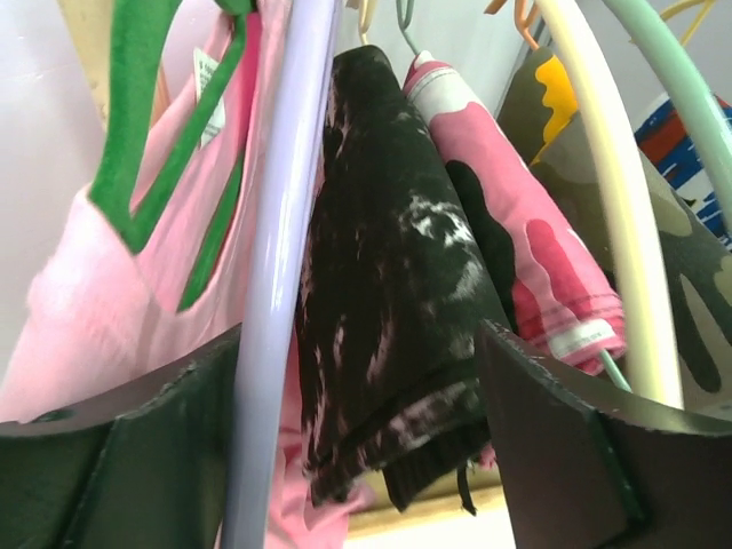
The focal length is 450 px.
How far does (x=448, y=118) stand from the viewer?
0.27 m

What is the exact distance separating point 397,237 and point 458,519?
403 mm

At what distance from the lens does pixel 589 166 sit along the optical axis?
11.27 inches

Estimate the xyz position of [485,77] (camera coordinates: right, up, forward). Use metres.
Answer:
(0.156, 0.259, 0.588)

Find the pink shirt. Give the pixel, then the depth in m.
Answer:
[69, 332], 0.098 m

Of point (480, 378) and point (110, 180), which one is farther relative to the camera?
point (480, 378)

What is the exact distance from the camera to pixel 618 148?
12.0 centimetres

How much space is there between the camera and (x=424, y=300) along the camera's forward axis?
0.646ft

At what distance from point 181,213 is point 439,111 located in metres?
0.17

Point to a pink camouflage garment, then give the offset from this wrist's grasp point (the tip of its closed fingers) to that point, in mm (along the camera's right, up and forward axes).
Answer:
[538, 252], offset (83, 27, 62)

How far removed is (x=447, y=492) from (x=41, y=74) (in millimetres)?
494

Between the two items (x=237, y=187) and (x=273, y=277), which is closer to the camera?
(x=273, y=277)

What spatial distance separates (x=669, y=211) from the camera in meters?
0.25

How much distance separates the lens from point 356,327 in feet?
0.84

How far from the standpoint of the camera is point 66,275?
99mm

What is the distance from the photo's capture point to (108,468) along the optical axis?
0.219 feet

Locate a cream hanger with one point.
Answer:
(618, 229)

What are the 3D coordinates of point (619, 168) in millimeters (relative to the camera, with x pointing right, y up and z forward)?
(68, 28, 119)

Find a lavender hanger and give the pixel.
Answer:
(275,286)

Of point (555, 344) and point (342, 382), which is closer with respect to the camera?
point (555, 344)

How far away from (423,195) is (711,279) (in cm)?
16.0
